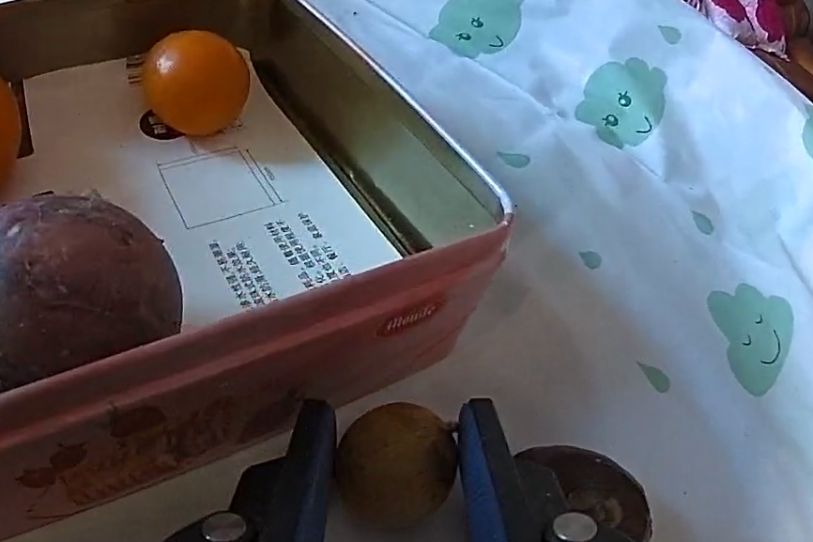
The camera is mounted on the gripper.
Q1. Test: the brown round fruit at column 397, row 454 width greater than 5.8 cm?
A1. no

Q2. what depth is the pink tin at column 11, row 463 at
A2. approx. 7.9 cm

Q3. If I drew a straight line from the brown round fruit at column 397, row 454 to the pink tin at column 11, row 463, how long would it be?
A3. approx. 7.4 cm

